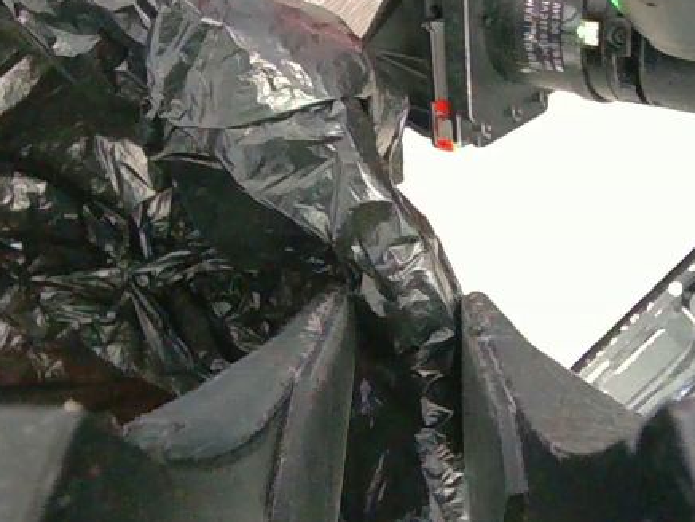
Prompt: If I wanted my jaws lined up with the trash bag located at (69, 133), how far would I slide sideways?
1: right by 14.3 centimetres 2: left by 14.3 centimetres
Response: 2

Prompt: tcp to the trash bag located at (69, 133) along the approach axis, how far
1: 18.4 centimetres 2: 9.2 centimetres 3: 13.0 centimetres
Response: 3

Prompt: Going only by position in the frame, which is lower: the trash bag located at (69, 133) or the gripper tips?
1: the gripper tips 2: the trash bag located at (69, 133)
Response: 1

